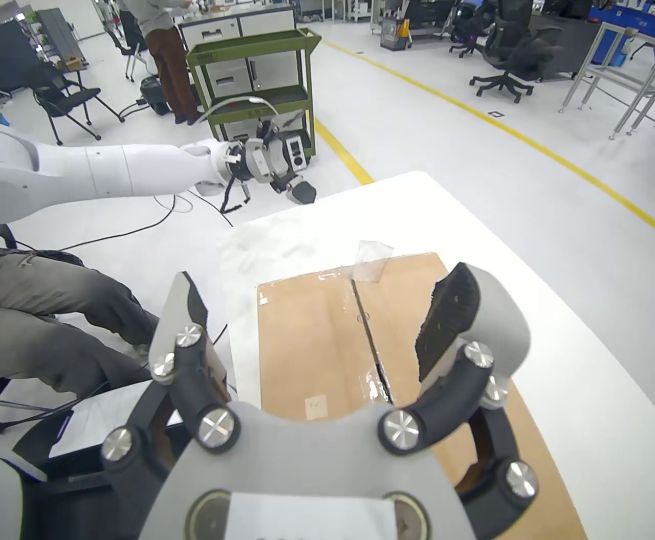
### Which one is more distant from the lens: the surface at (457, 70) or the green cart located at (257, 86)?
the surface at (457, 70)

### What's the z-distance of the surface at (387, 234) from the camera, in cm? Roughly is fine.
55 centimetres

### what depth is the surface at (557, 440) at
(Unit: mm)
301 millimetres

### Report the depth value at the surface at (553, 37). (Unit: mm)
2174 millimetres

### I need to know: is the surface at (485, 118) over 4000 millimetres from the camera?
no

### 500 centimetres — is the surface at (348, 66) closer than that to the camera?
yes

